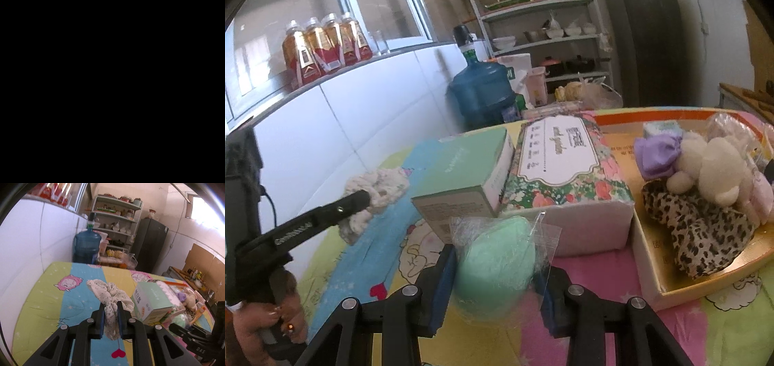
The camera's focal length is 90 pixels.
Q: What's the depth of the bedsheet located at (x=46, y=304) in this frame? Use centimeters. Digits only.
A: 16.3
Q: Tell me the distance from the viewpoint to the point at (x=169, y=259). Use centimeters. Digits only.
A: 169.2
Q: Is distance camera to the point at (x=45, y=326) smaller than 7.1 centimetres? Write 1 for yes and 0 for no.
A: 0
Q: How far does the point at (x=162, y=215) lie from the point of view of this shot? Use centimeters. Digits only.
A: 163.7
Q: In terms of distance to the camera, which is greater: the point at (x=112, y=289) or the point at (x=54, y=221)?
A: point at (x=54, y=221)
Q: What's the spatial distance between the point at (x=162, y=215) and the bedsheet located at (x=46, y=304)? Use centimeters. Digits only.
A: 299.4
